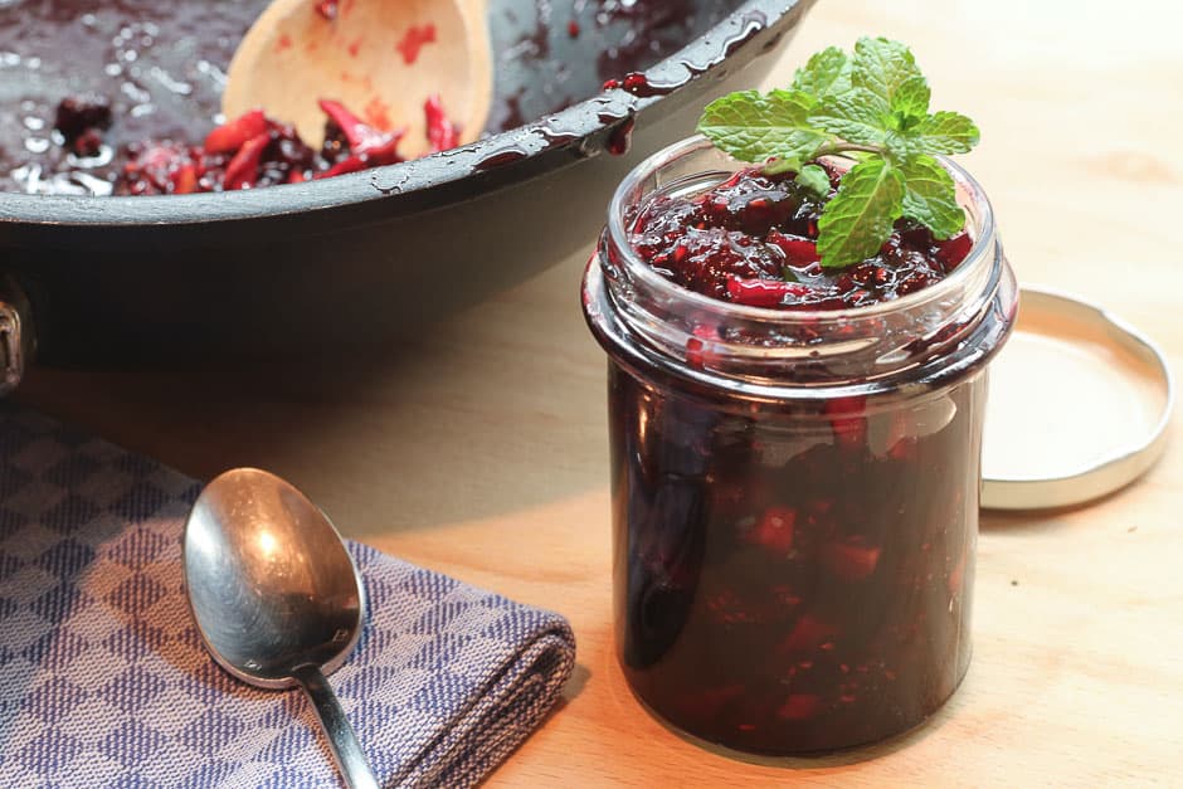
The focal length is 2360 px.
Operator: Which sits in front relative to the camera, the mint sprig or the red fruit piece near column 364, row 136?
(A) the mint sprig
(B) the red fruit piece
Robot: A
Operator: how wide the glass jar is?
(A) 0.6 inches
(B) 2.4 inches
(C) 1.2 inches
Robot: B
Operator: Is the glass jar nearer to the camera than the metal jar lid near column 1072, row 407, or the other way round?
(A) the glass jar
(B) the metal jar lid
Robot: A
